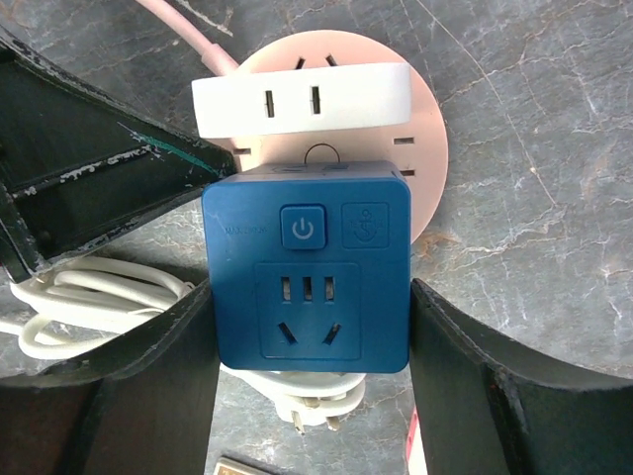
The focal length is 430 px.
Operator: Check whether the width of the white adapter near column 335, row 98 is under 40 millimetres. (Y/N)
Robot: Y.
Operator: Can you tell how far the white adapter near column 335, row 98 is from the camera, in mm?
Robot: 137 millimetres.
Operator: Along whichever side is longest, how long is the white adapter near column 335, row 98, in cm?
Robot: 7.0 centimetres.
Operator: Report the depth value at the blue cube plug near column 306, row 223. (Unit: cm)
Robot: 11.4 centimetres.
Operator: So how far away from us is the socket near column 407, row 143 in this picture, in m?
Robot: 0.169 metres.
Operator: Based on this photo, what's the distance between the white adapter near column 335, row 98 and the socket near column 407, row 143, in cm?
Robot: 4.5 centimetres.
